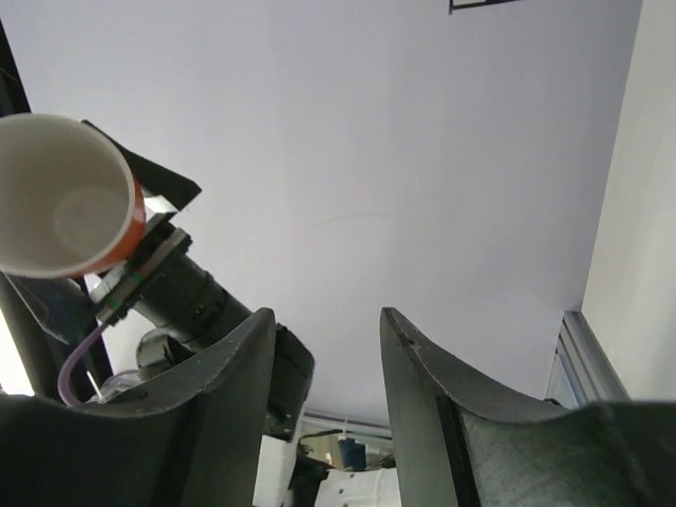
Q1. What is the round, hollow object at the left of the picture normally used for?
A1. It is a cup, which is normally used for holding drinks.

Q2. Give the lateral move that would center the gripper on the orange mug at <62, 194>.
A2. 17.3 cm left

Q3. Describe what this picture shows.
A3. Past two dark gripper fingers, a cup with a white inside and an orange outside is seen next to a black robot arm or gripper, with a plain pale surface behind.

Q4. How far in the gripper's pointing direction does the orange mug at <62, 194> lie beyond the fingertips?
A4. ~12.0 cm

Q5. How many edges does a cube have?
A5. Twelve edges

